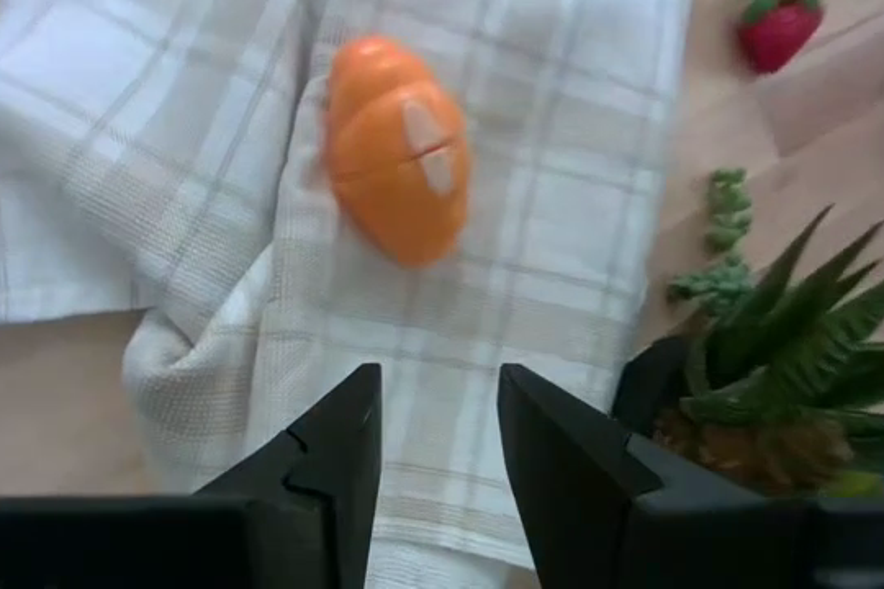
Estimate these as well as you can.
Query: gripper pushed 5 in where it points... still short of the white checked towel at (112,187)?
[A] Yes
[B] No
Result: B
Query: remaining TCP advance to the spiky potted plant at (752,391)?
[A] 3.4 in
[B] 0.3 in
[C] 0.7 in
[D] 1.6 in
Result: D
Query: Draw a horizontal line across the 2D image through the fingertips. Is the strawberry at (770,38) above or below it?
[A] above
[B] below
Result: A
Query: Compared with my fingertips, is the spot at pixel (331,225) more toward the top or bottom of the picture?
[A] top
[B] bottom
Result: A
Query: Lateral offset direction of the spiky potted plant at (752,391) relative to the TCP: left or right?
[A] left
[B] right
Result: B
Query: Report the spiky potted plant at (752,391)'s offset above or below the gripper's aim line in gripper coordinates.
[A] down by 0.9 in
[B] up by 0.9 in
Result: A
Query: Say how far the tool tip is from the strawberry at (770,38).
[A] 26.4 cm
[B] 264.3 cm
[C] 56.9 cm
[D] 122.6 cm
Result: A
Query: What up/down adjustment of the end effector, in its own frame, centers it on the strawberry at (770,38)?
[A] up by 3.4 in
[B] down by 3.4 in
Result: A
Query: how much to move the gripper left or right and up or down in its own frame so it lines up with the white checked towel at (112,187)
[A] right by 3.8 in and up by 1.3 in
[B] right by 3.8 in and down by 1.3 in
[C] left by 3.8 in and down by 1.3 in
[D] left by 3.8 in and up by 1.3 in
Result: D
